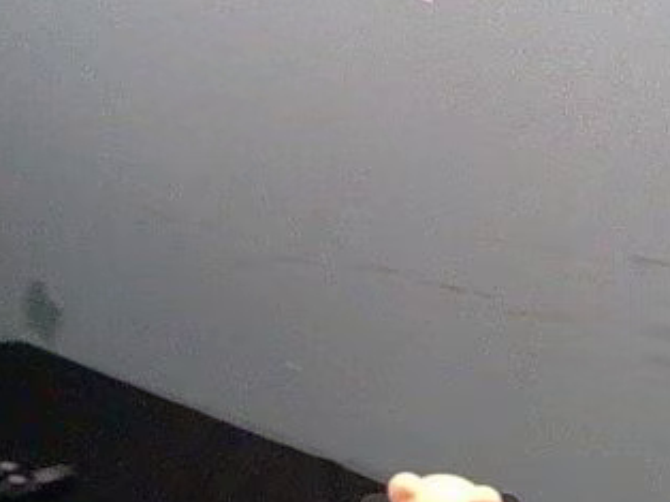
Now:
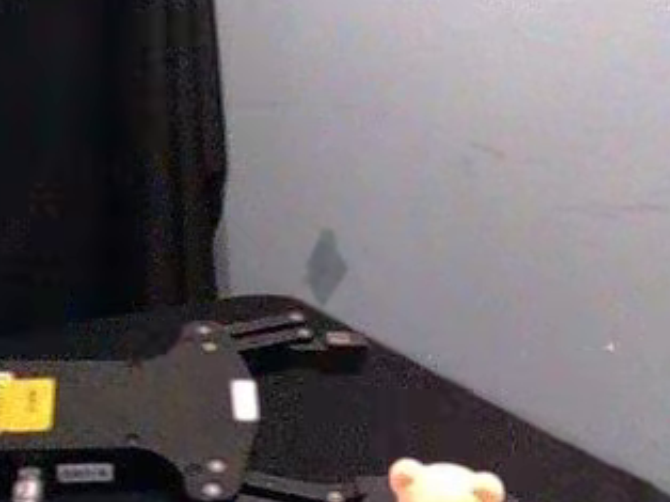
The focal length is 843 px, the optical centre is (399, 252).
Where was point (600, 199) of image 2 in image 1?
[259, 253]
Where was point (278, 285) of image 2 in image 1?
[1, 329]
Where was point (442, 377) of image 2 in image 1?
[169, 400]
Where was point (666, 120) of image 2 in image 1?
[293, 193]
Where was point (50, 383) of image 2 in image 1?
out of view
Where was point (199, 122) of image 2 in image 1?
out of view
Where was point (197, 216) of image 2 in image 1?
out of view
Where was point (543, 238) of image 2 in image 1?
[222, 283]
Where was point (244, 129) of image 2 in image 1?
out of view
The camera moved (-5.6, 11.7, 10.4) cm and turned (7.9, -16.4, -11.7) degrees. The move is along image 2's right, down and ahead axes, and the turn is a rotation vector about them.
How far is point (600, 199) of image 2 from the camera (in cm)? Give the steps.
In image 1: (259, 253)
Lens distortion: small
With the camera's turn undone = (259, 253) rotated by (-7.9, 16.4, 11.7) degrees = (491, 366)
Shift in y = 366 - 199 = 167 px
Pixels from centre = 366 - 252 = 114 px
Depth = (focal length * move down - pixels from centre * move ahead) / shift = (843 * 11.7 - 114 * 10.4) / 167 = (9863.1 - 1185.6) / 167 = 8677.5 / 167 = 52.0 cm
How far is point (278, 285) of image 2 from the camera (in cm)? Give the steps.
In image 1: (1, 329)
Lens distortion: small
With the camera's turn undone = (1, 329) rotated by (-7.9, 16.4, 11.7) degrees = (245, 383)
Shift in y = 383 - 285 = 98 px
Pixels from centre = 383 - 252 = 131 px
Depth = (focal length * move down - pixels from centre * move ahead) / shift = (843 * 11.7 - 131 * 10.4) / 98 = (9863.1 - 1362.4) / 98 = 8500.7 / 98 = 86.7 cm
